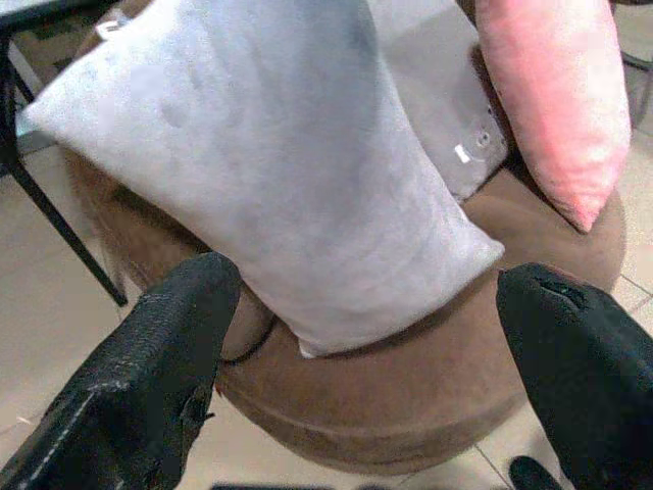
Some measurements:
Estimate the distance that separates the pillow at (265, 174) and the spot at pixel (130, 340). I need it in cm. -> 28.4cm.
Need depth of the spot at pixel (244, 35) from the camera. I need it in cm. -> 29.8cm.
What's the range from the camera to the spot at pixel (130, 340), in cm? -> 6.5cm.
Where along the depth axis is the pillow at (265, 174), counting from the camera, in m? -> 0.338m.
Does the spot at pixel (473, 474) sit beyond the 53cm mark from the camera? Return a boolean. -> True
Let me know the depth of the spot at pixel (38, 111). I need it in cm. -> 30.9cm.
